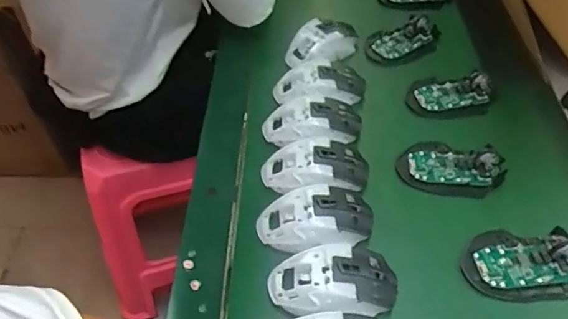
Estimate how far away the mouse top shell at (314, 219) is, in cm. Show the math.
Endpoints: (255, 228), (372, 212)
True span ≈ 12.0 cm
Span in the image = √((372 - 255)² + (228 - 212)²) = 118 px
Focal length ≈ 490 px
Depth = focal length × true span / span in the image = 490 × 12.0 / 118 = 49.8 cm
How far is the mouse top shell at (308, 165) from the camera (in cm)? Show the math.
Endpoints: (260, 169), (368, 166)
True span ≈ 11.9 cm
Span in the image = √((368 - 260)² + (169 - 166)²) = 108 px
Depth = focal length × true span / span in the image = 490 × 11.9 / 108 = 54.0 cm
